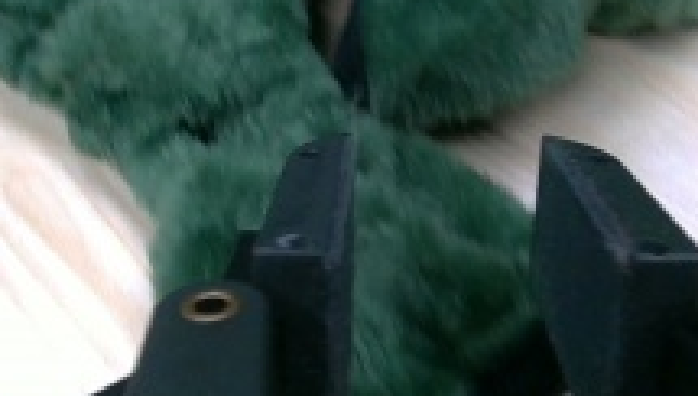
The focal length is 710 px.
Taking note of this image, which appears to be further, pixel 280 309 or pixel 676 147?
pixel 676 147

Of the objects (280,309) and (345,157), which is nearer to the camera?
(280,309)

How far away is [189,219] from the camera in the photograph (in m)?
0.120

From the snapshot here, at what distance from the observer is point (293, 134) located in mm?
142

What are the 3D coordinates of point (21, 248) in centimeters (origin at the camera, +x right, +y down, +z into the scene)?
(-7.3, 1.1, 16.2)

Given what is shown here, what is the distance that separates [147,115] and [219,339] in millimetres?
92

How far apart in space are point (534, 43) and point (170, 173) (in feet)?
0.245

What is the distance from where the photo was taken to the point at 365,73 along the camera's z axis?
0.133 meters

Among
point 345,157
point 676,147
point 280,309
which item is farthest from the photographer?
point 676,147

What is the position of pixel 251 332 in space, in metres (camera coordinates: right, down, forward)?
(-0.009, 0.012, 0.065)

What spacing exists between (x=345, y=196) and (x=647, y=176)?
9.2 cm

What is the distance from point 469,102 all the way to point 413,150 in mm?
19

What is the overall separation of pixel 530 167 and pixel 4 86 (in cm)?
13.5

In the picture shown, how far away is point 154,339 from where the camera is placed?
2.53 inches

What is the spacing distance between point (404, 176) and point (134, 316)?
0.069m

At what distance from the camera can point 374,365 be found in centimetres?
9.5

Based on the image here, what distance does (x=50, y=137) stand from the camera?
17.5 centimetres

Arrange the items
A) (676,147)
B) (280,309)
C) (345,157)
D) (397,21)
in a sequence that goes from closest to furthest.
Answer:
(280,309) < (345,157) < (397,21) < (676,147)

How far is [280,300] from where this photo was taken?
71 millimetres

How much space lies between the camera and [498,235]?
113 millimetres

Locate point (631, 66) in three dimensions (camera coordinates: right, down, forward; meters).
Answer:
(0.066, -0.031, 0.160)

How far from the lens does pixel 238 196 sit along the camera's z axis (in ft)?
0.402

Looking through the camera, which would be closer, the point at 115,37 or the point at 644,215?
the point at 644,215
